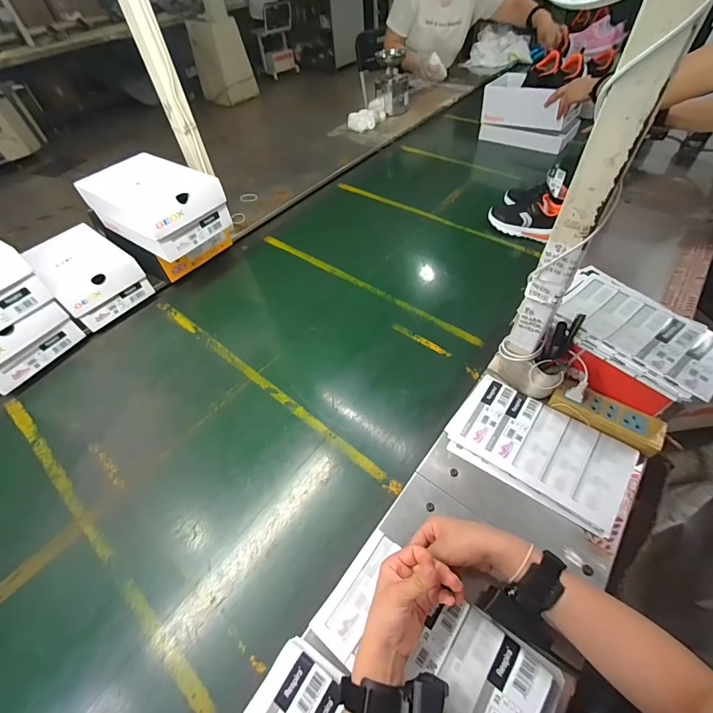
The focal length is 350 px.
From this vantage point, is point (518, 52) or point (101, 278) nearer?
point (101, 278)

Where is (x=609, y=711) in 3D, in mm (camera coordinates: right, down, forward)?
(278, 389, 383)

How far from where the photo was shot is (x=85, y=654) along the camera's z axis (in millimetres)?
469

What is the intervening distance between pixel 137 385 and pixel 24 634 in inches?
15.74

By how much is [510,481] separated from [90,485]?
0.68 metres

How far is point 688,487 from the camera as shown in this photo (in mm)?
1080

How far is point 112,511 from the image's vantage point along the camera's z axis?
563 millimetres

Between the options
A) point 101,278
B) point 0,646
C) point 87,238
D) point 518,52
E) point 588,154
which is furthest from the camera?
point 518,52

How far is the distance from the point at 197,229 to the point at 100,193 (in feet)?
0.73

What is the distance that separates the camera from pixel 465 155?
1683 mm

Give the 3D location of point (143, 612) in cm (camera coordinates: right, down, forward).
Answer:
(-29.1, 35.0, 47.7)

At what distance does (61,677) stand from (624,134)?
0.90m

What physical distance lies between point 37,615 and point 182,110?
94.6 centimetres

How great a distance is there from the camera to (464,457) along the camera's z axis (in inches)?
21.62

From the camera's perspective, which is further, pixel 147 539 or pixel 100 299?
pixel 100 299

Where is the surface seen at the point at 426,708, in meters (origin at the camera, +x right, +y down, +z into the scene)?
(0.068, 0.342, 0.339)

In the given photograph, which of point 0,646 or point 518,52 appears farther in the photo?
point 518,52

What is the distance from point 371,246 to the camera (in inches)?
38.92

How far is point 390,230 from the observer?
1.01m

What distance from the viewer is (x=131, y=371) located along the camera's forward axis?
73.7cm

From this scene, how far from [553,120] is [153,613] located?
161.3 cm

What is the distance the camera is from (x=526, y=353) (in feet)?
1.84

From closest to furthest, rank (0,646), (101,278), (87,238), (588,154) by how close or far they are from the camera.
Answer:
(588,154)
(0,646)
(101,278)
(87,238)
